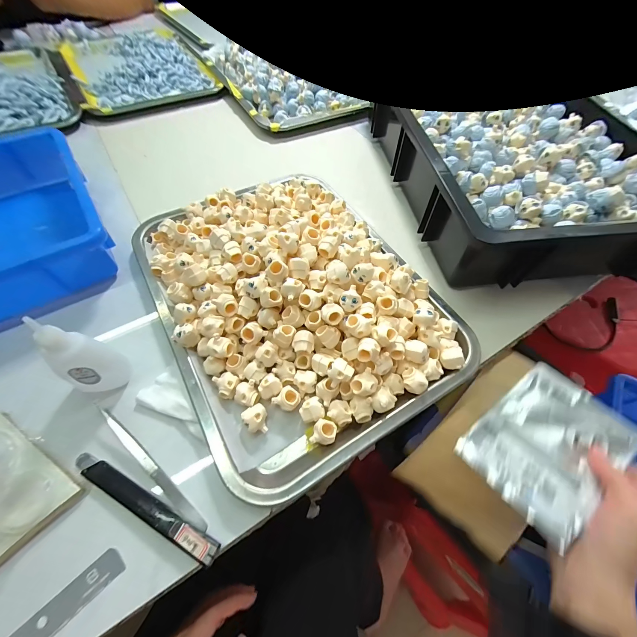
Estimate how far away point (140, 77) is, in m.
0.596
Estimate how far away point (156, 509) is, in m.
0.211
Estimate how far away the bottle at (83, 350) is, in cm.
23.4
